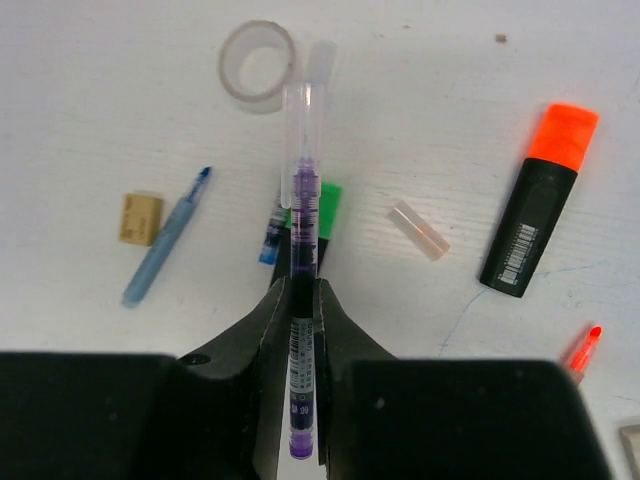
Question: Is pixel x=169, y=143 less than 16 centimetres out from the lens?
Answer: No

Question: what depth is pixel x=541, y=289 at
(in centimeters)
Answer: 21.7

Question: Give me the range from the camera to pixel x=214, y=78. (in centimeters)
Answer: 26.0

